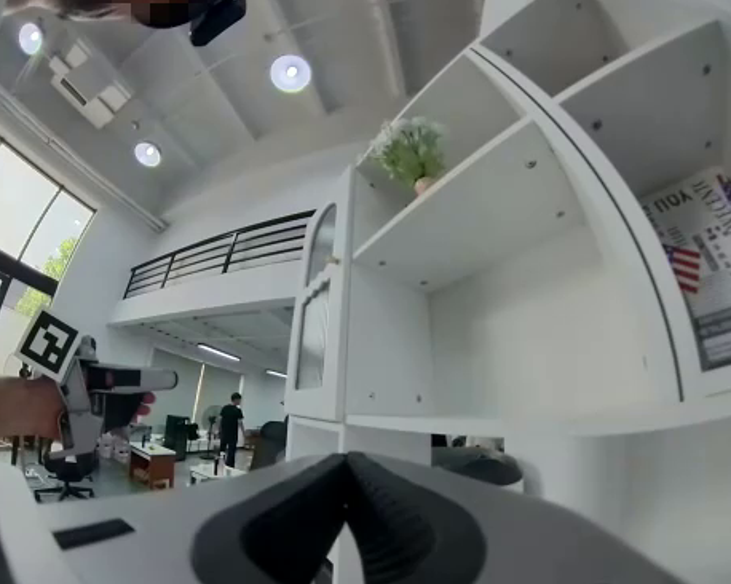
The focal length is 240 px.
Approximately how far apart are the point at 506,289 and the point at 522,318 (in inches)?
2.71

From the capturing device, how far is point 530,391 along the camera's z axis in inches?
13.81

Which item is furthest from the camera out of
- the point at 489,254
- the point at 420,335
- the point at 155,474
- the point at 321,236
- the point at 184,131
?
the point at 184,131

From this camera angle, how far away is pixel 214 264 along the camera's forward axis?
317.8cm

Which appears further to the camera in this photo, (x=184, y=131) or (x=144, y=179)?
(x=144, y=179)

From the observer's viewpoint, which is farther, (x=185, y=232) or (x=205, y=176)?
(x=205, y=176)

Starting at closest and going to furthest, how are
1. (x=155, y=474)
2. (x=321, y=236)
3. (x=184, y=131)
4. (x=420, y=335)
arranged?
(x=420, y=335) → (x=321, y=236) → (x=155, y=474) → (x=184, y=131)

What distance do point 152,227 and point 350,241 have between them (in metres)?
6.00

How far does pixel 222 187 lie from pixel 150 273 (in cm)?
214.6

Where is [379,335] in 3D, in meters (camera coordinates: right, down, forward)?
(0.027, 0.087, 0.471)

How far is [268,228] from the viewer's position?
10.533ft

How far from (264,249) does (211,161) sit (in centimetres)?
293.4

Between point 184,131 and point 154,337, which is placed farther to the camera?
point 154,337

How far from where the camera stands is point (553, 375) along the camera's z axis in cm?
33.0

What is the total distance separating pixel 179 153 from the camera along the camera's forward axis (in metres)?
3.81

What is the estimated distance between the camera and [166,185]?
436.9cm

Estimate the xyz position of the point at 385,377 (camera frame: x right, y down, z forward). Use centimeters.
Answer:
(4.0, 16.3, 44.3)

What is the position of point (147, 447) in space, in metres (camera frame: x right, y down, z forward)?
(-3.013, 2.027, 2.113)

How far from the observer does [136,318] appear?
3.09 metres

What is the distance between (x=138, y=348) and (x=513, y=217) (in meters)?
6.36

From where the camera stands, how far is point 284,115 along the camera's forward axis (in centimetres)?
370.9

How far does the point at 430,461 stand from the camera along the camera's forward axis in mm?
425

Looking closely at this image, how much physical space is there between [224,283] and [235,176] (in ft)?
7.73
